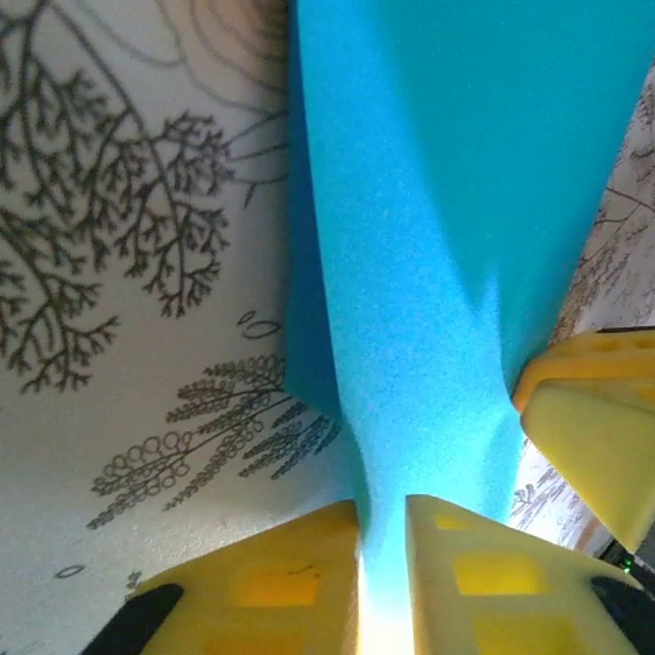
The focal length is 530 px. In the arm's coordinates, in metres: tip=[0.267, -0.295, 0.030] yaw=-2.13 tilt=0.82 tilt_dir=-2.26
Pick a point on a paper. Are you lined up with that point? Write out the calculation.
Paper: pixel (455, 205)
Going straight down, the gripper lands at: (330, 480)
Gap right in the picture ≈ 0.031 m
Gap up in the picture ≈ 0.047 m
Picture right, in the arm's axes = (cos(yaw), sin(yaw)) = (cos(-2.13), sin(-2.13)) = (-0.531, -0.848)
Picture up, in the arm's axes = (-sin(yaw), cos(yaw)) = (0.848, -0.531)
Move = gap right × picture right + gap up × picture up = 0.031 × (-0.531, -0.848) + 0.047 × (0.848, -0.531) = (0.023, -0.051) m
New position = tip + move = (0.267, -0.295) + (0.023, -0.051) = (0.290, -0.346) m
Length of the move = √(0.023² + (-0.051)²) = 0.056 m
Lined up (within 0.02 m)? 0.056 ≥ 0.02, so no
